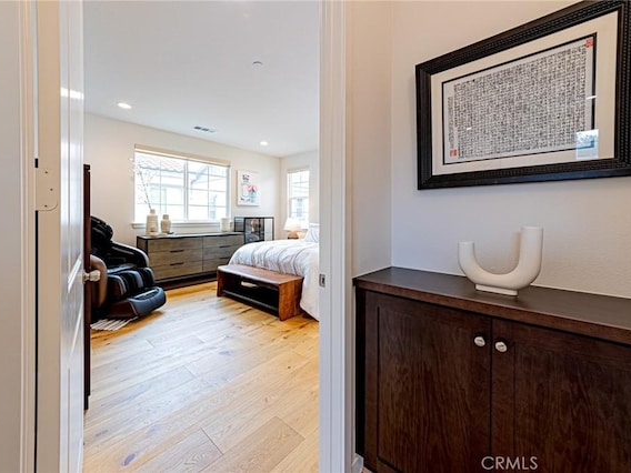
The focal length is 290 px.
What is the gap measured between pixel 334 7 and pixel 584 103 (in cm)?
93

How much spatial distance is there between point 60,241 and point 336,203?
834 millimetres

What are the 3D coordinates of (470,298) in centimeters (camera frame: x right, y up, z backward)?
(49, -20, -93)

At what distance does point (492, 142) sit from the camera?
1.17 m

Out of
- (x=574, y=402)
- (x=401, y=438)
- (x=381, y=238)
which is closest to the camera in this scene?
(x=574, y=402)

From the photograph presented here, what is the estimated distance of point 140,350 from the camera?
7.43 feet

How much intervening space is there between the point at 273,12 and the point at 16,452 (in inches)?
93.9

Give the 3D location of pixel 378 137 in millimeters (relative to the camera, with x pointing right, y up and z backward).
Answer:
(291, 465, -1357)

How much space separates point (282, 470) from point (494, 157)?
1.60 metres

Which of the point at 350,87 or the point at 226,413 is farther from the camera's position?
the point at 226,413

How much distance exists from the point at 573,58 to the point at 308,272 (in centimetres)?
256

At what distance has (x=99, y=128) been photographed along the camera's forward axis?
389cm

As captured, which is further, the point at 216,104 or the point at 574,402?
the point at 216,104

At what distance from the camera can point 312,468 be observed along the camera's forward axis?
128 cm

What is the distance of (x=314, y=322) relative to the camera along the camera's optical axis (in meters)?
3.00

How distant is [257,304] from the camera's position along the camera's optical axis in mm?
3333

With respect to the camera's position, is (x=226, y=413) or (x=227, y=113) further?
(x=227, y=113)

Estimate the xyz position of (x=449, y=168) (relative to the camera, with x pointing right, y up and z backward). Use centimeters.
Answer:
(58, 30, -127)

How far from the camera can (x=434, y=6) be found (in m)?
1.33

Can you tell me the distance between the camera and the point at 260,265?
12.2 feet

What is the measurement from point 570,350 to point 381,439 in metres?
0.73

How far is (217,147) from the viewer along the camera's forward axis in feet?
17.3

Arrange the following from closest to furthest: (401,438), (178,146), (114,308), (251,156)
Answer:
(401,438) → (114,308) → (178,146) → (251,156)
